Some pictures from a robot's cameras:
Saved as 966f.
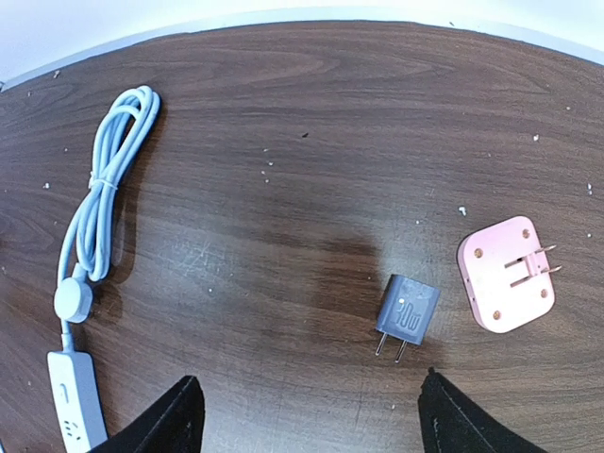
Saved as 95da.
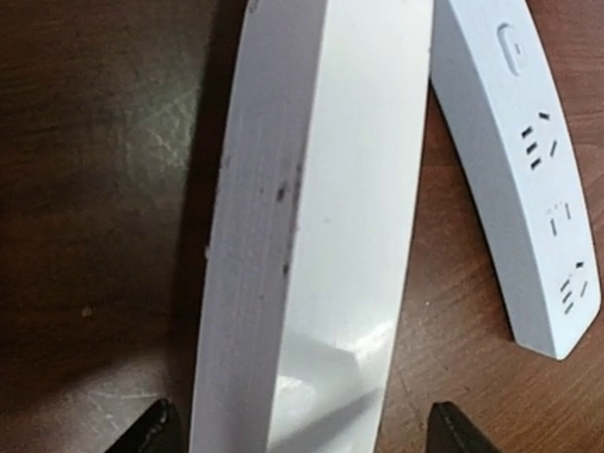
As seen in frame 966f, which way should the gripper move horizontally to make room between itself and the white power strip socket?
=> Right
